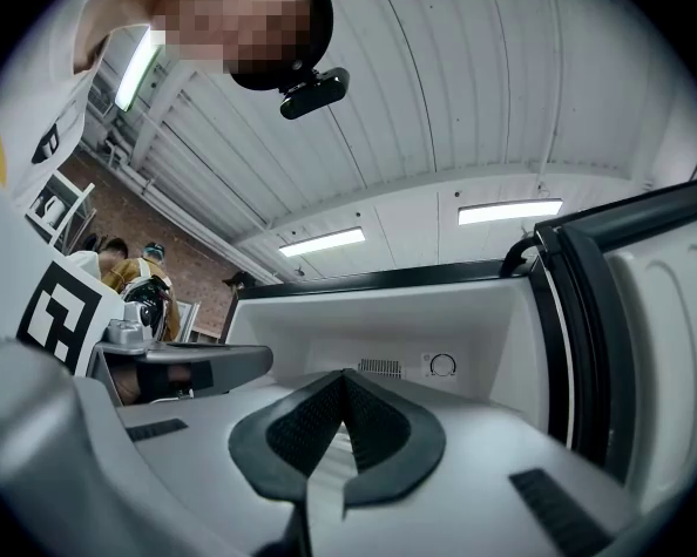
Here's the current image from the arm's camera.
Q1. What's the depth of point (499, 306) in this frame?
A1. 5.7 inches

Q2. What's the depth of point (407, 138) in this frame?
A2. 51.5 inches

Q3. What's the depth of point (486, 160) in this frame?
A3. 51.0 inches

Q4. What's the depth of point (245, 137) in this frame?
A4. 51.7 inches

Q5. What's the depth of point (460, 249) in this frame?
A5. 99.6 inches

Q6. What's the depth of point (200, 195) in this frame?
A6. 74.8 inches

